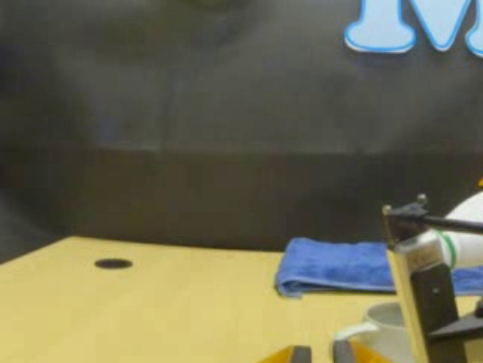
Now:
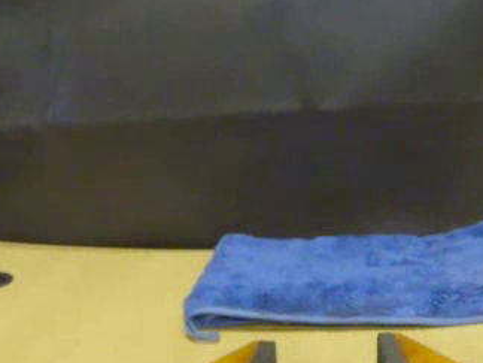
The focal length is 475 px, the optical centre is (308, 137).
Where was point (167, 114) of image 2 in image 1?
[257, 149]
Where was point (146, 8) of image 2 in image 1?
[246, 71]
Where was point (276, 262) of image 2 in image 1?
[332, 256]
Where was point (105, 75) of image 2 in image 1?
[212, 118]
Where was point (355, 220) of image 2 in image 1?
[385, 232]
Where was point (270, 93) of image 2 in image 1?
[332, 139]
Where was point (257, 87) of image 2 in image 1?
[323, 134]
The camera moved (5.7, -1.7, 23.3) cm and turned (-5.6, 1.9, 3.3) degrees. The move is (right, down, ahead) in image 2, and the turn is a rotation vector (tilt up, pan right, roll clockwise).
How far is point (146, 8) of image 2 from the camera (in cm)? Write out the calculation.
Match in image 1: (246, 71)
Lens distortion: too large to triangulate
Estimated depth ≈ 53.4 cm
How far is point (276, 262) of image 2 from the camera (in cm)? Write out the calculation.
Match in image 1: (332, 256)
Lens distortion: too large to triangulate
Estimated depth ≈ 47.3 cm
